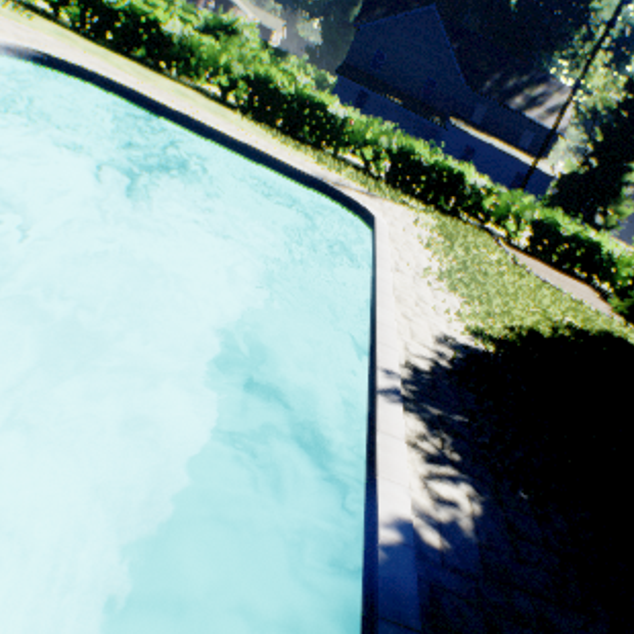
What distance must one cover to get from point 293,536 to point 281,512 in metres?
0.48

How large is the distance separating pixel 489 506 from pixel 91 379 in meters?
6.28

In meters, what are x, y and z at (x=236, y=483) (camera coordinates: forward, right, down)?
(8.67, -1.05, 2.24)

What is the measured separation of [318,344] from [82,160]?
932cm

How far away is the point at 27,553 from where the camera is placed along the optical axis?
6230 mm

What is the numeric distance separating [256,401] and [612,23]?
23.1 metres

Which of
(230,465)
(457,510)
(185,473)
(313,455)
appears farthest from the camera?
(313,455)

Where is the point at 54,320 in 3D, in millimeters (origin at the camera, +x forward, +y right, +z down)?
(11108, -4178, 109)

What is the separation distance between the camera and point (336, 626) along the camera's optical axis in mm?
4892

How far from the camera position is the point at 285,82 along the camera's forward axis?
2596cm

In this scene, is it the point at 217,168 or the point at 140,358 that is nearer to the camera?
the point at 140,358

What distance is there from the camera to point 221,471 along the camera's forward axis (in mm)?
8822

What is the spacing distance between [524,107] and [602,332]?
160ft

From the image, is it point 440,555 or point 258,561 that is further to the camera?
point 258,561

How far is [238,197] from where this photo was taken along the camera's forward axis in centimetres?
1992

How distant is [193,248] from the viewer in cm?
1886

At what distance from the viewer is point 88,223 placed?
16856 millimetres

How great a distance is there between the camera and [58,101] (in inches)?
749

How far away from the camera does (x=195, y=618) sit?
244 inches

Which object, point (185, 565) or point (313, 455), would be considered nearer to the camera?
point (185, 565)

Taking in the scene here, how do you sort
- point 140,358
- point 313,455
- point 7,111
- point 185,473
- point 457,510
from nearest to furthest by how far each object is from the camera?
point 457,510, point 185,473, point 313,455, point 140,358, point 7,111

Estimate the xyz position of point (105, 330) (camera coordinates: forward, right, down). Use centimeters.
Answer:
(1153, -352, 28)

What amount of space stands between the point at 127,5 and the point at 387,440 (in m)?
24.3
